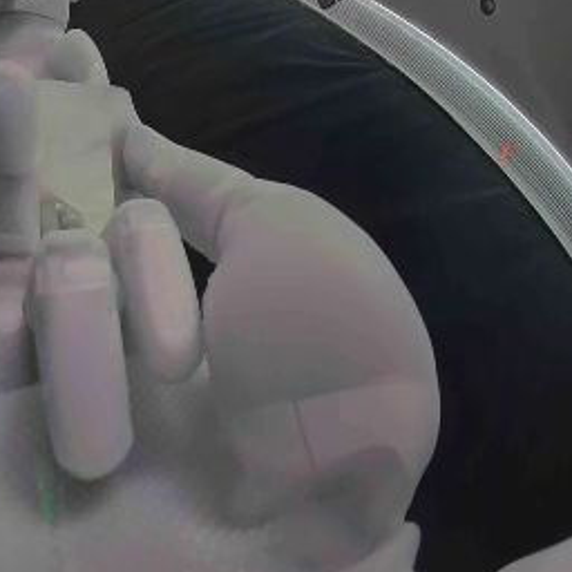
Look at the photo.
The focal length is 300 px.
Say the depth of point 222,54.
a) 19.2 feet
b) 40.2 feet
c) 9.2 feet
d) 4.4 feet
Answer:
d)
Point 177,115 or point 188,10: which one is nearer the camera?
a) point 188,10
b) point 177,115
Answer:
b)
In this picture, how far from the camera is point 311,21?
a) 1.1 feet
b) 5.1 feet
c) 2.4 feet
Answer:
b)
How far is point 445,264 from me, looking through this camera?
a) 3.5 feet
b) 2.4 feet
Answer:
a)
